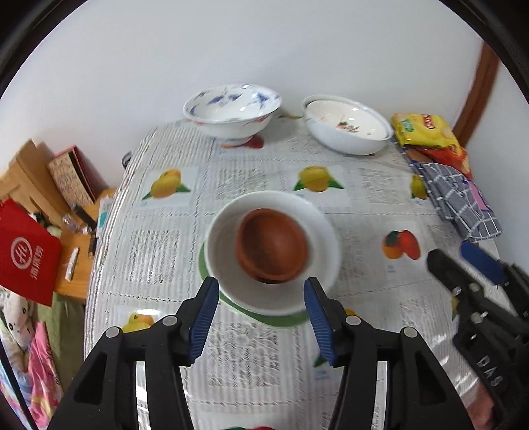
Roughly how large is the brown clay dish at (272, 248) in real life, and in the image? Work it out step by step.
Actual size ≈ 7.2 cm
Edge pixels: (272, 209), (272, 283)
Apparent size = 283 - 209 = 74 px
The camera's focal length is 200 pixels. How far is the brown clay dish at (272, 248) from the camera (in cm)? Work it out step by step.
Distance = focal length × actual size / apparent size = 200 × 7.2 / 74 = 19.5 cm
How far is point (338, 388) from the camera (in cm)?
16.5
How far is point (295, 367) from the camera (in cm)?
18.1
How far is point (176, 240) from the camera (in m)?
0.257
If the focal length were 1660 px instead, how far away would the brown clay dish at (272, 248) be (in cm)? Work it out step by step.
Distance = focal length × actual size / apparent size = 1660 × 7.2 / 74 = 161.5 cm
